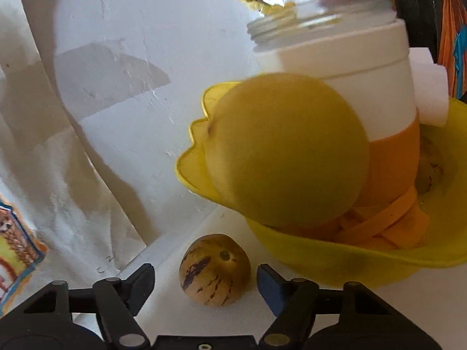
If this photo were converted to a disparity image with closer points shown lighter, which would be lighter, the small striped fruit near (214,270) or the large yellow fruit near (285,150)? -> The large yellow fruit.
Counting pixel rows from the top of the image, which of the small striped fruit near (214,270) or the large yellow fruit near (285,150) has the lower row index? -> The large yellow fruit.
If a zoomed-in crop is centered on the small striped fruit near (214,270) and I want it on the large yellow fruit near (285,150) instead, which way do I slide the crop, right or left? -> Right.
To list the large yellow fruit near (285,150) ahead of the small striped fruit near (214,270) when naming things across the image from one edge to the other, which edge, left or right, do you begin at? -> Right.
